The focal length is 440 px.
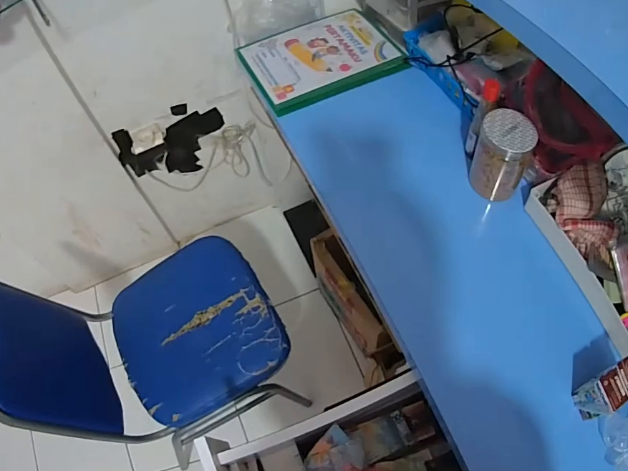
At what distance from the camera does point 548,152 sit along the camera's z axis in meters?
0.675

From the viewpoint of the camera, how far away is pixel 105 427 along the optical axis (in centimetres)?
78.7

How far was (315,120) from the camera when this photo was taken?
0.818 m

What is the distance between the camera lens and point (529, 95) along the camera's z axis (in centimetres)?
62.5

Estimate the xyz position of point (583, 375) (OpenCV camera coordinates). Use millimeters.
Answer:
(405, 204, 542)

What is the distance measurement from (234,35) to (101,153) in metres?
0.496

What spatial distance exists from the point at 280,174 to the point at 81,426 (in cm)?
91.4

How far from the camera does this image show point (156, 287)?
1010mm

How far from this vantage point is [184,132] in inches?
46.43

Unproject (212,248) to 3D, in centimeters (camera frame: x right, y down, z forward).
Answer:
(-24.4, 3.0, 104.2)

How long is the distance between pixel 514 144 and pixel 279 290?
0.999 metres

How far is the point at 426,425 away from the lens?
2.213 feet

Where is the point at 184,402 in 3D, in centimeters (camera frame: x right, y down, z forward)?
(-27.8, 36.7, 88.7)

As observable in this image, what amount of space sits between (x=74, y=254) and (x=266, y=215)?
2.316 ft

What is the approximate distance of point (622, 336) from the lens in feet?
1.736

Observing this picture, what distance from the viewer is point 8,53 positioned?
2.482 ft

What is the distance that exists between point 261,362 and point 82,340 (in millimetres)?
420

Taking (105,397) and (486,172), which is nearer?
(486,172)

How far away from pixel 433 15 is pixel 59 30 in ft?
2.762
